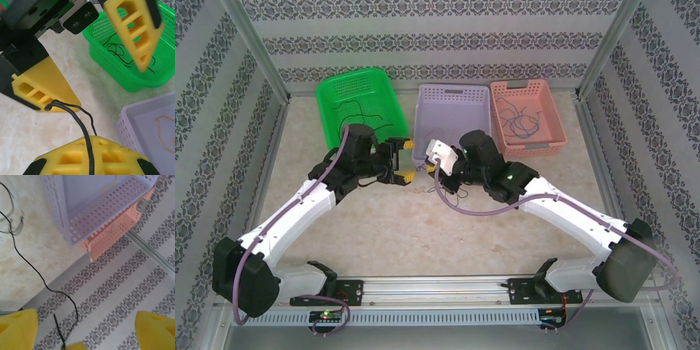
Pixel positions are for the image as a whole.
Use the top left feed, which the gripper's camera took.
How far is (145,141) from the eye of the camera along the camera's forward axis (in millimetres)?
335

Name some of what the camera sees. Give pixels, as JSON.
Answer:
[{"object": "black cable", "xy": [83, 126]}]

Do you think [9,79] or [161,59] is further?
[161,59]

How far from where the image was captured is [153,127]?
0.356 metres

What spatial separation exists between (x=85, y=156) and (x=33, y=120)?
11.22 inches

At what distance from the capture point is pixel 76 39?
1.586 ft

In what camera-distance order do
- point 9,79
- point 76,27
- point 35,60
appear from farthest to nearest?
point 76,27 → point 35,60 → point 9,79

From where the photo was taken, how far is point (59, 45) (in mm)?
455

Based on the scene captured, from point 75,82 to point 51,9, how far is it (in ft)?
0.951

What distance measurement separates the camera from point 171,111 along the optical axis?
390 millimetres

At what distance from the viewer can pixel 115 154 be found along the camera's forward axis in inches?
2.78

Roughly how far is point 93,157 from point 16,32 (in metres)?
0.096

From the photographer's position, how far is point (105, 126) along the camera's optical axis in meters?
0.342

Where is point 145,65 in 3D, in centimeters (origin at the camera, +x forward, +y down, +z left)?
(10.6, -1.7, -4.4)

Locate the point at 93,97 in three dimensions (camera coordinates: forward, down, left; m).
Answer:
(0.378, 0.025, -0.015)

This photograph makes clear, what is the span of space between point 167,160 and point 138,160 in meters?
0.333

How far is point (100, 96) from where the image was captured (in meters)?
0.382

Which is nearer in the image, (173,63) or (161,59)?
(173,63)
